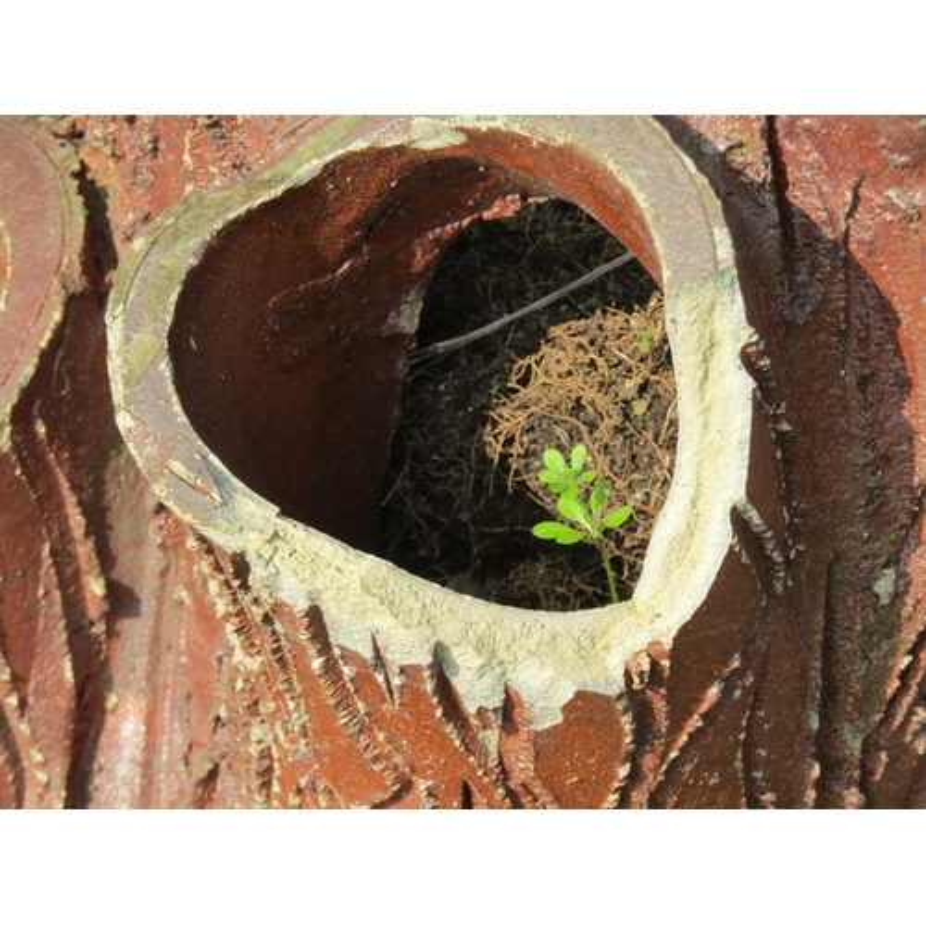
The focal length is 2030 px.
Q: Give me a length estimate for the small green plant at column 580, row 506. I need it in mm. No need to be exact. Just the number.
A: 45
